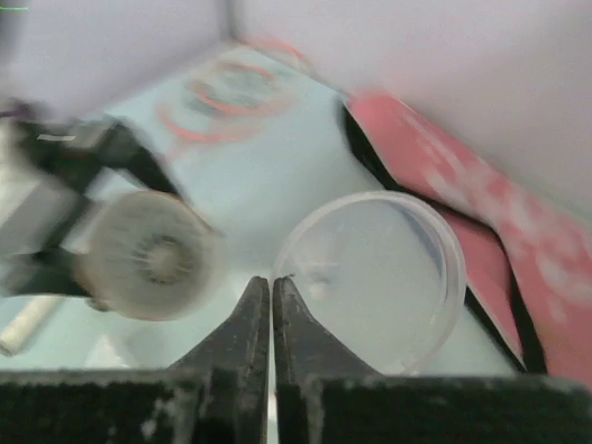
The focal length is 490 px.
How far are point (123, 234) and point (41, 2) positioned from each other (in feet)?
2.24

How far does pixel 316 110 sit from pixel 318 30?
0.16 m

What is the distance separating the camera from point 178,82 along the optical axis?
0.90 metres

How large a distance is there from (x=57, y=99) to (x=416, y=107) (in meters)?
0.63

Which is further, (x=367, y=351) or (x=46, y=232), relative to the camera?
(x=46, y=232)

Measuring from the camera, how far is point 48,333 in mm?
550

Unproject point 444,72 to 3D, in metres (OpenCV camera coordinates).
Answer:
(0.229, -0.232, 0.763)

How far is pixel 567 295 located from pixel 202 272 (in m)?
0.51

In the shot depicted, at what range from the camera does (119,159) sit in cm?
24.7

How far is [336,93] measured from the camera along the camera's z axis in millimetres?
890

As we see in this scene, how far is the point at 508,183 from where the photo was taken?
0.71 metres

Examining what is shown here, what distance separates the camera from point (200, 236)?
9.48 inches

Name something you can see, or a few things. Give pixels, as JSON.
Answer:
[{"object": "clear round lid", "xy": [371, 278]}]

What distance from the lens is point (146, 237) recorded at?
238mm

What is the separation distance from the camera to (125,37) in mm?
869

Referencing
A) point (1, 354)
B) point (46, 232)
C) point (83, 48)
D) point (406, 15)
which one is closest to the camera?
point (46, 232)

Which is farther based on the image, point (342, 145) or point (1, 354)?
point (342, 145)

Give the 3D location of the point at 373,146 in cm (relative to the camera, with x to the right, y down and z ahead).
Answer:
(12.0, -11.7, 76.4)
